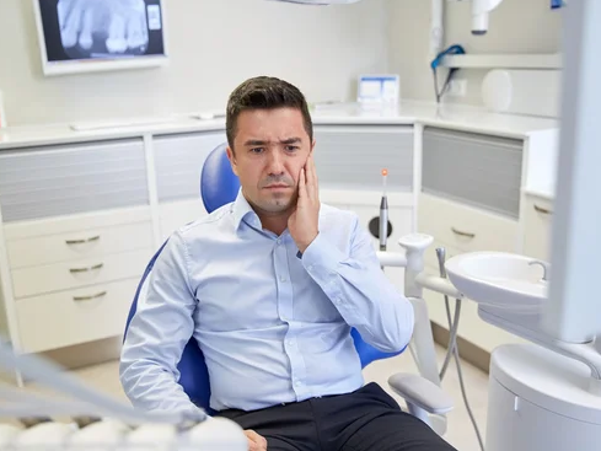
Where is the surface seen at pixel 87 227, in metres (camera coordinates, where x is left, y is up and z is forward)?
(0.92, -0.01, 2.72)

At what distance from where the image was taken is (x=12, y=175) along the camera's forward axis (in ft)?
8.37

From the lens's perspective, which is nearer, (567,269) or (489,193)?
(567,269)

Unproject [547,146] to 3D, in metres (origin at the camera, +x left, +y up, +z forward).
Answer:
(-0.90, 0.29, 2.30)

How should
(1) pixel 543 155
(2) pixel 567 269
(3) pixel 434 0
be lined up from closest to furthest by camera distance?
(2) pixel 567 269
(1) pixel 543 155
(3) pixel 434 0

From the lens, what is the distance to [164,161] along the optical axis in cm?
280

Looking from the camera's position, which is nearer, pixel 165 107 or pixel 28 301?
pixel 28 301

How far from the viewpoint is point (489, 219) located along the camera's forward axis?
247 cm

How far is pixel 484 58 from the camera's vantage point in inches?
117

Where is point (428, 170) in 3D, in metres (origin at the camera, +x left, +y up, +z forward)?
(-0.57, 0.25, 2.80)

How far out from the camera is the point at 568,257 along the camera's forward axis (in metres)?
0.36

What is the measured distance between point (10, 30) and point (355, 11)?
1.83m

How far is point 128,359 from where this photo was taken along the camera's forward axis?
1.38 m

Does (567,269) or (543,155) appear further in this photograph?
(543,155)

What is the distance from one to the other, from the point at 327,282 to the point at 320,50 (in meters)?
2.49

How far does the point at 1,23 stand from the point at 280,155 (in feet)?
6.88

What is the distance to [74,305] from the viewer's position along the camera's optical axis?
2792mm

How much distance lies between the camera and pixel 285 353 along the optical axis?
4.73ft

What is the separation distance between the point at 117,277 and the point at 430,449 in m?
1.91

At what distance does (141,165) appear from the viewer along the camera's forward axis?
9.04ft

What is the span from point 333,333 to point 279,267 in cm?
21

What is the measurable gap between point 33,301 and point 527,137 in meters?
2.11

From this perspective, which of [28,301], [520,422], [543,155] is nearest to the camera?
[520,422]
